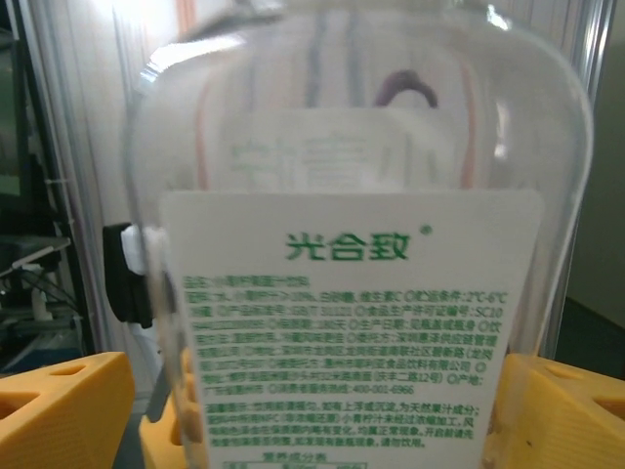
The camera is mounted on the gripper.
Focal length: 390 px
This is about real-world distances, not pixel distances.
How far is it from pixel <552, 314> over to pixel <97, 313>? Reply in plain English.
It's about 100.2 centimetres.
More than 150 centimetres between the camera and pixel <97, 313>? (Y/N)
N
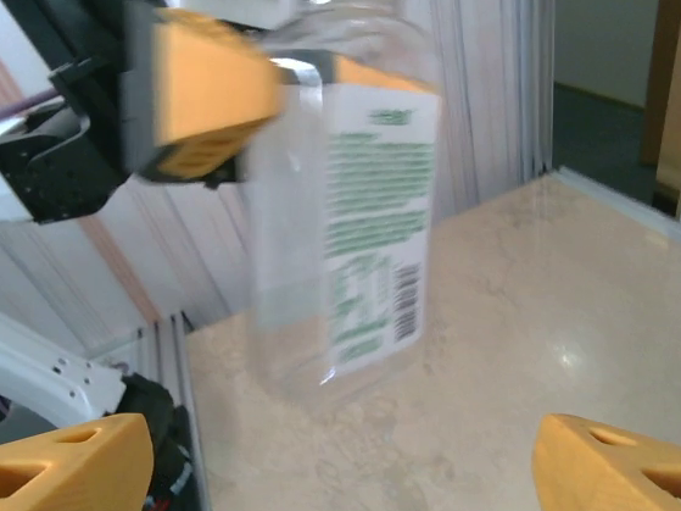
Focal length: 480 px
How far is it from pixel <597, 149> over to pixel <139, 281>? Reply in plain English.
It's about 228.8 centimetres.
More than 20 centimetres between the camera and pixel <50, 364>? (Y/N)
Y
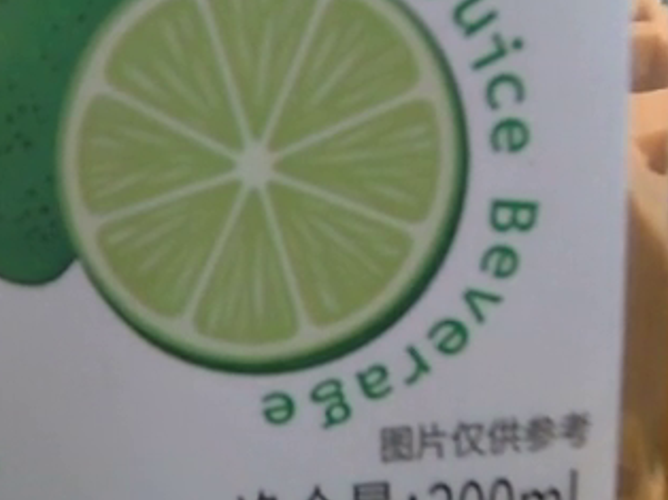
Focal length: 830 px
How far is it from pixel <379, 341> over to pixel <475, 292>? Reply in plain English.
It's about 0.6 centimetres.
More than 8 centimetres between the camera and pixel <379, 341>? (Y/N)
N
